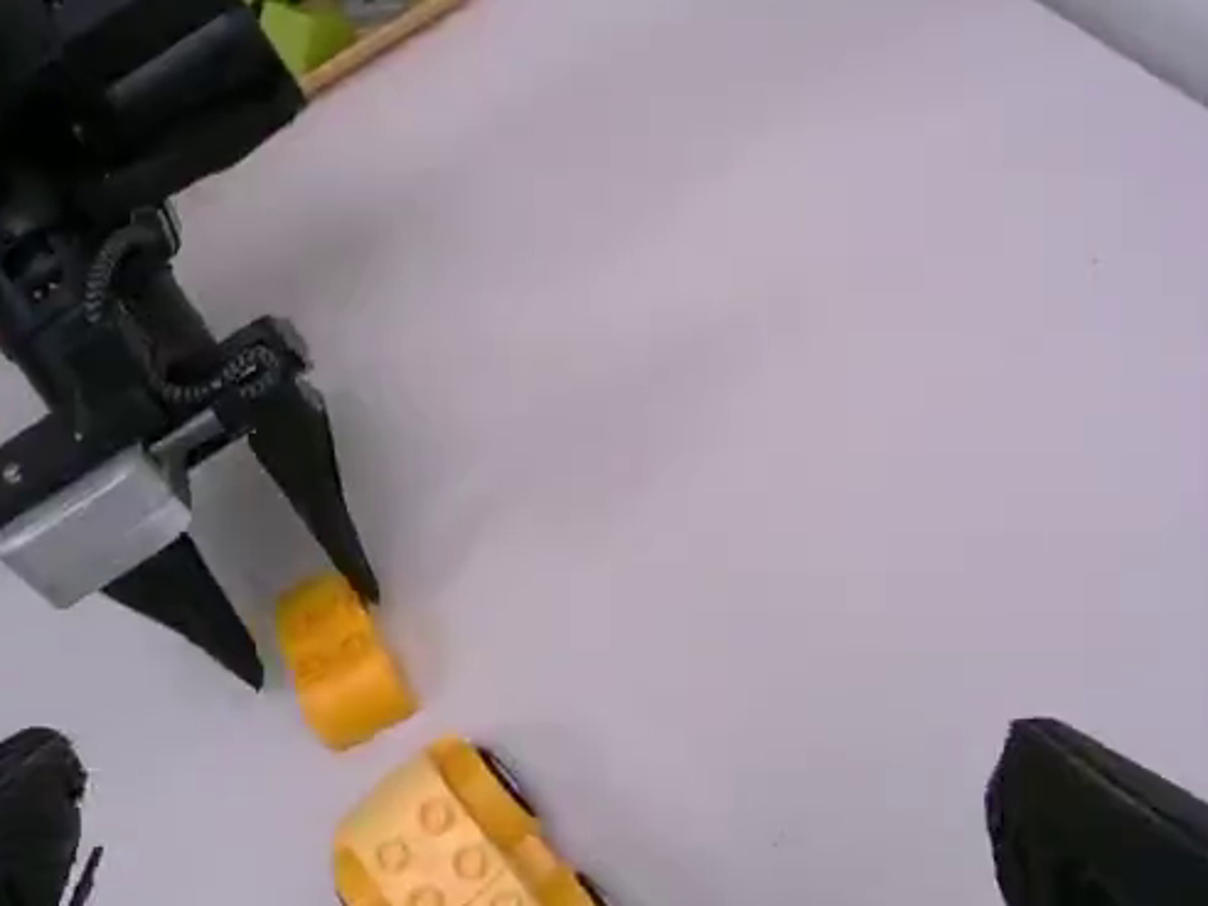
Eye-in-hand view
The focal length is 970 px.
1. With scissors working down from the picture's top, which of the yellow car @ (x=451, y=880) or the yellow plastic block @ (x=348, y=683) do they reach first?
the yellow plastic block
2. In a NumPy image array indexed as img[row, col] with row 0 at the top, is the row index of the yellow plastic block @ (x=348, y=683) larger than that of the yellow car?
no
